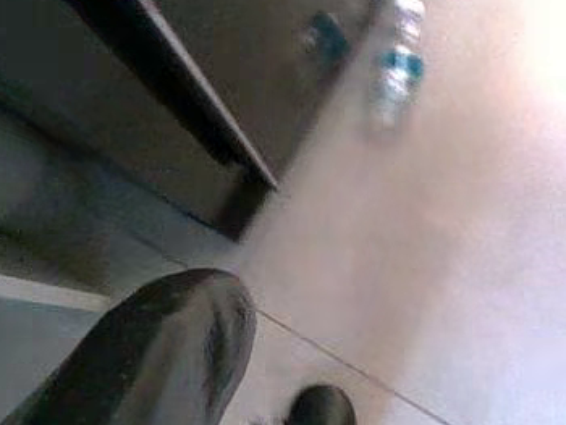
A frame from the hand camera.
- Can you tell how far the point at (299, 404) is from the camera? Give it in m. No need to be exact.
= 0.64
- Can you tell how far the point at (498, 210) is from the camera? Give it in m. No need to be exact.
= 0.65
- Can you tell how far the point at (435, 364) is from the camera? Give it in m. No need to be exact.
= 0.63
